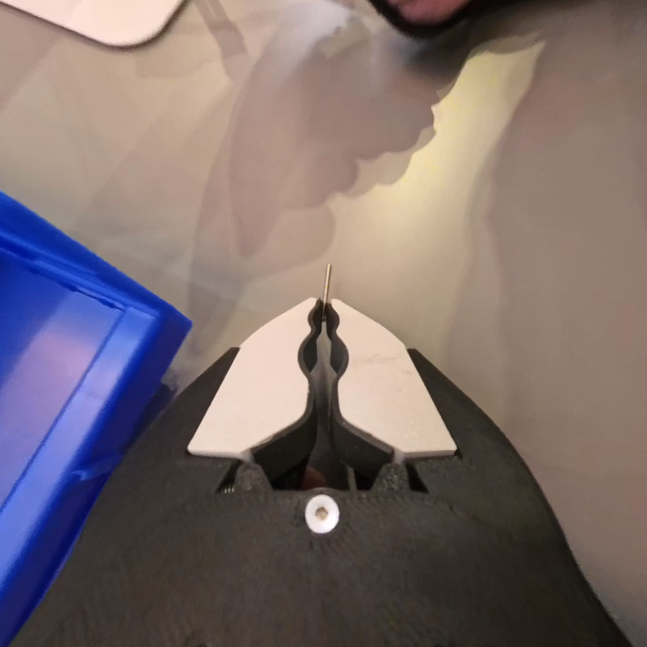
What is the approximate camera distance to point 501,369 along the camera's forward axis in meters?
0.16

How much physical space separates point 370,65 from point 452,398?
24.2cm

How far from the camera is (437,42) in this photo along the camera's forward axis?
20.6 cm

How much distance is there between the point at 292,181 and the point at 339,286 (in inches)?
3.00

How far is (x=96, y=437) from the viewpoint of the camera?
0.315 ft

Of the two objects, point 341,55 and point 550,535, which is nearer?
point 550,535

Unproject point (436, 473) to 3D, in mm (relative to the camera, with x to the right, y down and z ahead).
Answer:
(24, 32, 59)

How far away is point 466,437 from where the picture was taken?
0.07 metres

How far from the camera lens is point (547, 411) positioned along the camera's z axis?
157 millimetres

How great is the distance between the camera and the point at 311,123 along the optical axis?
185mm

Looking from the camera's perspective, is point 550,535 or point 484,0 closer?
point 550,535

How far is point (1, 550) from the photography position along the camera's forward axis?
85mm

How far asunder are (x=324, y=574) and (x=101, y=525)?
0.138ft

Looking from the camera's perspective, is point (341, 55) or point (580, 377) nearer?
point (580, 377)

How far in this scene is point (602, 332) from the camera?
169mm

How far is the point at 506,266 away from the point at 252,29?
245 mm

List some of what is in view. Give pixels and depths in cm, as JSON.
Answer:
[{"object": "blue plastic bin", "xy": [69, 350], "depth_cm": 14.5}, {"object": "grey table", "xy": [457, 280], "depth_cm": 17.0}]

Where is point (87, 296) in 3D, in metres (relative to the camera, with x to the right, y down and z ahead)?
(-0.130, -0.015, 0.151)
